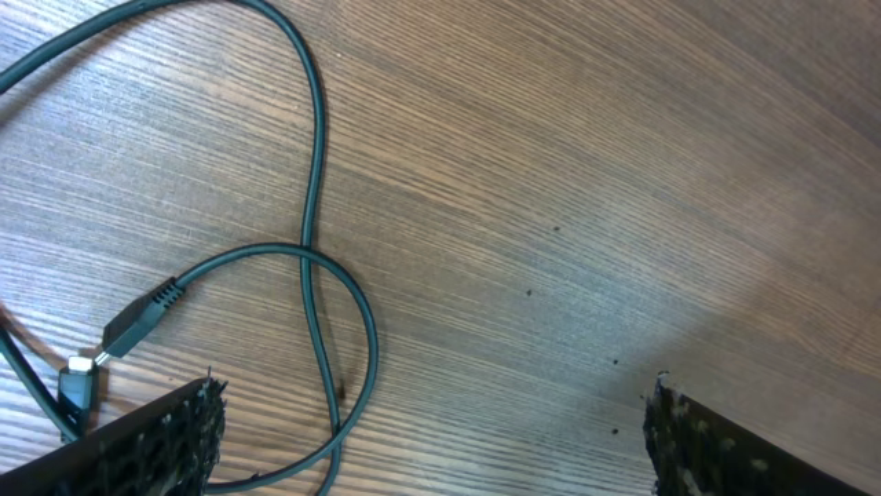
Where does the plug near (135, 321) sit laterally compared with the fingertips? Reply in plain English. From here, 0.143 meters left.
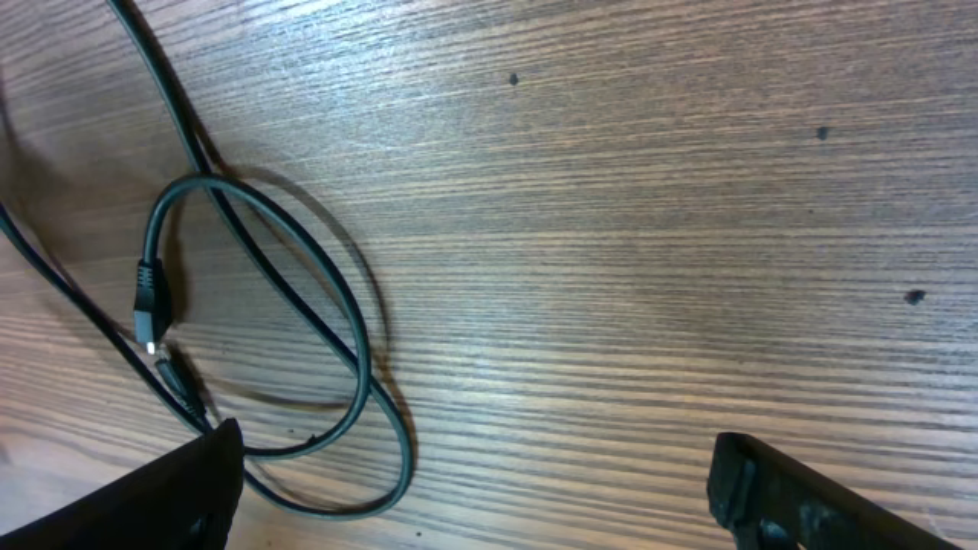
Where does the plug near (150, 307) sit laterally compared with the fingertips? Reply in plain English. From here, 0.160 meters left.
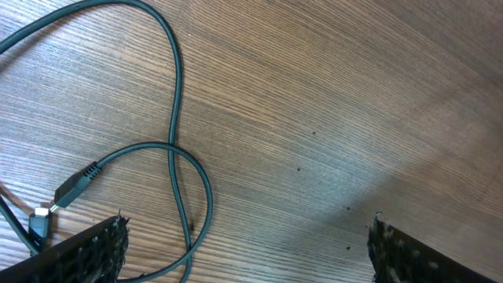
Where does the plug near (74, 185) sit laterally compared with the fingertips? Reply in plain English. From here, 0.145 meters left.
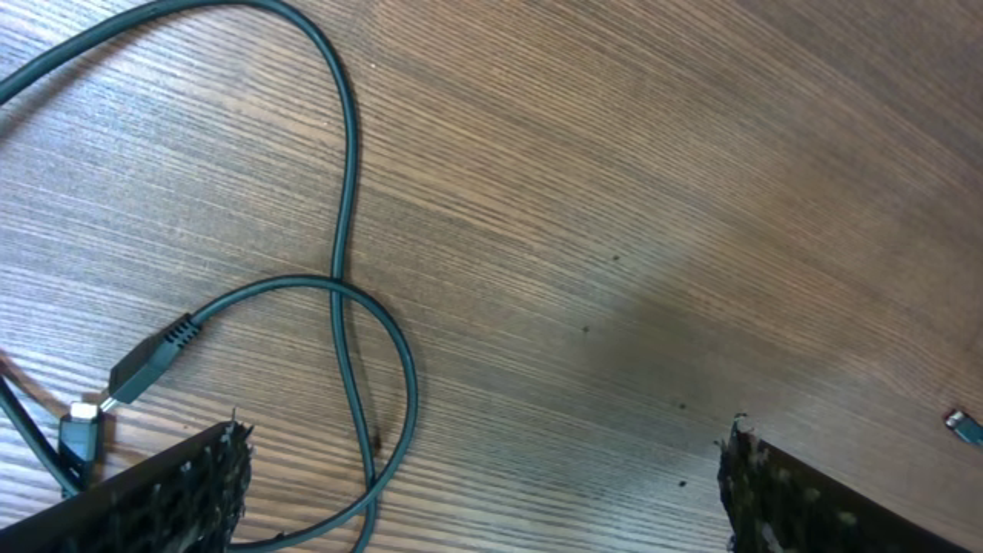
Where does the chunky black plug near (145, 363) sit laterally compared with the fingertips? Reply in plain English. From here, 0.145 meters left.
